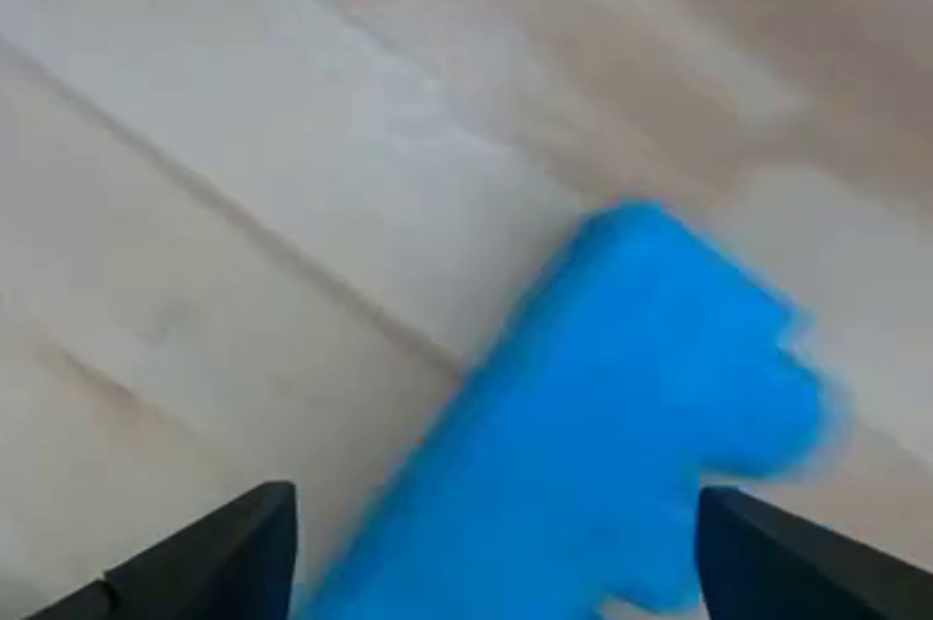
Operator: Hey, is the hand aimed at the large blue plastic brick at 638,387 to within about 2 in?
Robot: yes
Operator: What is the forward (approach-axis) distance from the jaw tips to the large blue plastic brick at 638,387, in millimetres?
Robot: Around 39 mm to go.
